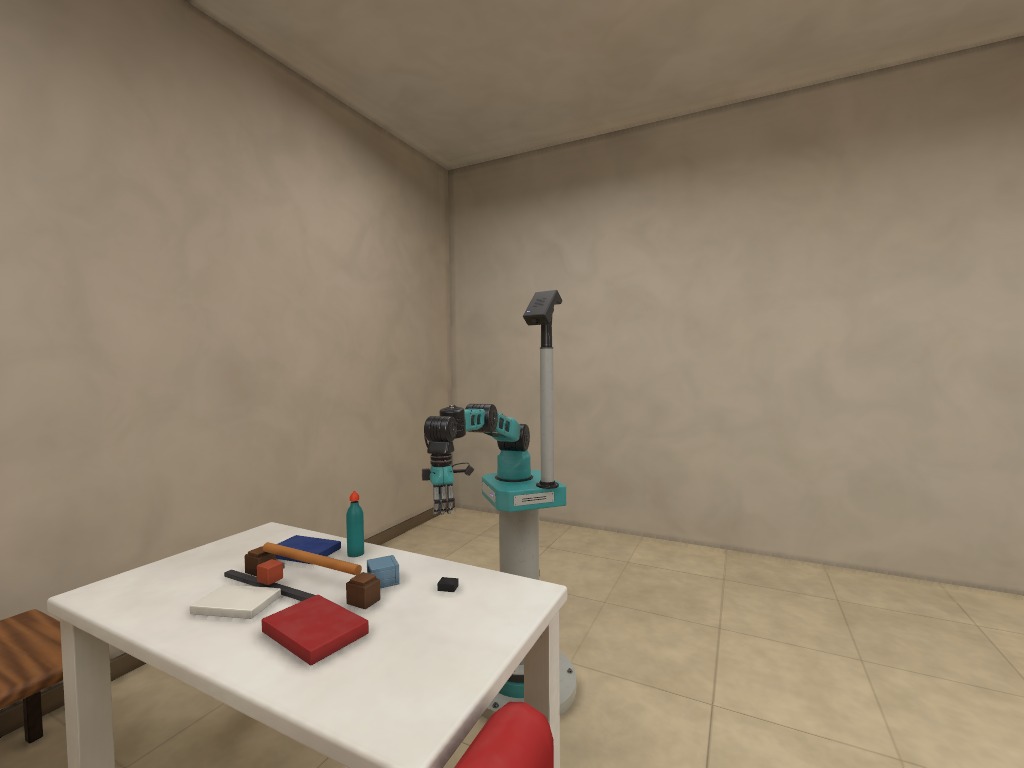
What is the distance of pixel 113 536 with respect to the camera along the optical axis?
2.059 meters

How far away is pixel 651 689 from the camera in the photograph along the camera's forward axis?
1.961m

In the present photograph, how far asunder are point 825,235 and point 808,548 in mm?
2114

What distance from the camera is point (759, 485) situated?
10.812 feet

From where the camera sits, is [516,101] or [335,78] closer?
[335,78]

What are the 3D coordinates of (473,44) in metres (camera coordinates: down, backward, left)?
(-1.931, -2.633, 0.219)

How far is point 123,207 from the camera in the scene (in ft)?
6.820

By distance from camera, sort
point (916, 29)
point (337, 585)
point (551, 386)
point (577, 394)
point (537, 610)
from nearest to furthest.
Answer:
point (537, 610) → point (337, 585) → point (551, 386) → point (916, 29) → point (577, 394)

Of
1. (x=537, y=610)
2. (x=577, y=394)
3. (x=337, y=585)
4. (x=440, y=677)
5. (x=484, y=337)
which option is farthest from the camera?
(x=484, y=337)

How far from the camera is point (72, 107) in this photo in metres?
1.918

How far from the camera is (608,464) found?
3.779 m

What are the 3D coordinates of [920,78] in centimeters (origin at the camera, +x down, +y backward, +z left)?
(-185.4, -280.9, -247.9)

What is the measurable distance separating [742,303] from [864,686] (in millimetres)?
2287

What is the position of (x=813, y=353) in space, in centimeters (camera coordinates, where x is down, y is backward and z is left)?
(-20.5, -311.6, -202.9)

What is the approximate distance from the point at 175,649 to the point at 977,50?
15.116 ft

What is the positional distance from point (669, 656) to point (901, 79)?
11.900 ft

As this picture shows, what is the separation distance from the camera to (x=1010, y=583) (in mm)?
2729

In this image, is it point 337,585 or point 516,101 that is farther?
point 516,101

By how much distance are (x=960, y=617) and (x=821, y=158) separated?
9.250ft

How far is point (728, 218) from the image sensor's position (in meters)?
3.308

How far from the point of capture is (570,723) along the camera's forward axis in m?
1.780

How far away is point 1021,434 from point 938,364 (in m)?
0.556

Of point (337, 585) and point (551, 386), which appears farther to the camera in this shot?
point (551, 386)
